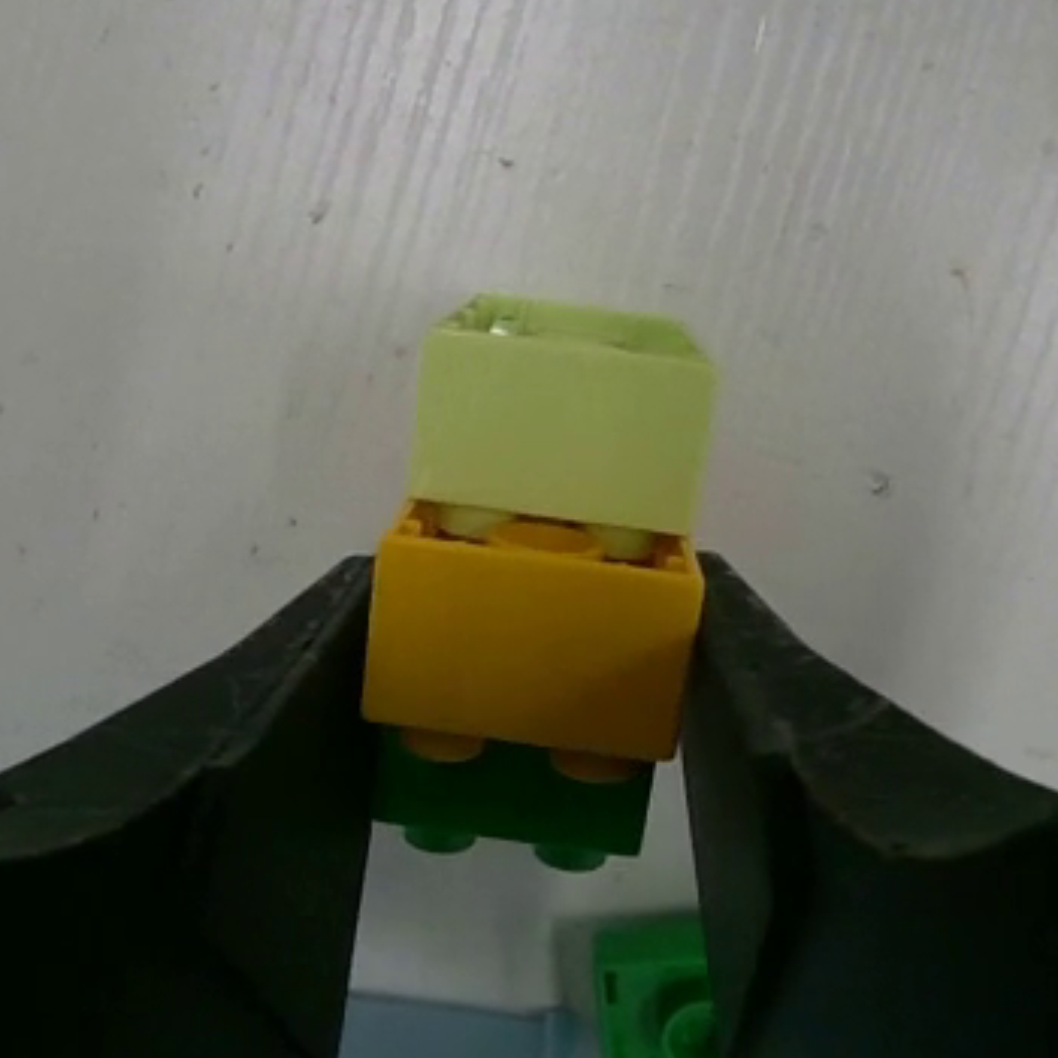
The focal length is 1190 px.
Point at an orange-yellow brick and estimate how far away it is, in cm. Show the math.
Position in the image: (524, 645)
Endpoints: (373, 610), (687, 653)
Size in pixels = √((687 − 373)² + (653 − 610)²) = 317 px
Actual size ≈ 3.1 cm
Depth = focal length × actual size / size in pixels = 1190 × 3.1 / 317 = 11.6 cm
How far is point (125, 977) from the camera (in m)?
0.06
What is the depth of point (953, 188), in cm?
16.8
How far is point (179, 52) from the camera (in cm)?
16.6
